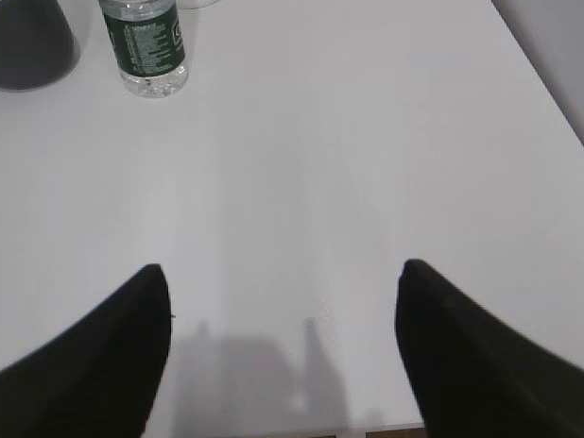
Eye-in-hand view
1. Check which of pixel (541, 222) and pixel (383, 110) is farther from the camera. Tell me briefly.
Pixel (383, 110) is more distant.
2. Is pixel (489, 119) further away from the camera than pixel (226, 210)? Return a boolean.
True
3. what depth is pixel (9, 382) at
Roughly is fine. Tell me briefly.
Pixel (9, 382) sits about 7 cm away.
4. Depth of pixel (275, 236) from the viewer? Roughly is fine. Tell me briefly.
About 31 cm.
5. Calculate the distance from pixel (9, 382) to pixel (489, 119). Roughly is fine. Tell me briefly.
Roughly 38 cm.
6. From where this photo was taken, how far away is pixel (138, 228)? Roughly is fine. Tell me briefly.
Close to 32 cm.
